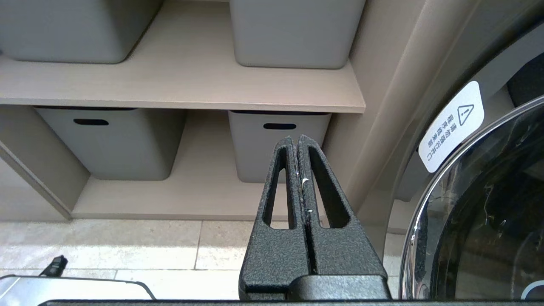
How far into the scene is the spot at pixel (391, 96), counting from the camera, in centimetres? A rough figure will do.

About 41 centimetres from the camera.

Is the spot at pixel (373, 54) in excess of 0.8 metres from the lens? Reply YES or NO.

NO

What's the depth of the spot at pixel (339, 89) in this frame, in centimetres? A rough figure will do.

Looks like 52 centimetres.

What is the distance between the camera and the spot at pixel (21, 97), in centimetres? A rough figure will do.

Depth: 47 centimetres.

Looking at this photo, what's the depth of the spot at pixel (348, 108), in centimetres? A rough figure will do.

Around 50 centimetres.

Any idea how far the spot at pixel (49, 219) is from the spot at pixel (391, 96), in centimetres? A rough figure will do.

Just about 91 centimetres.

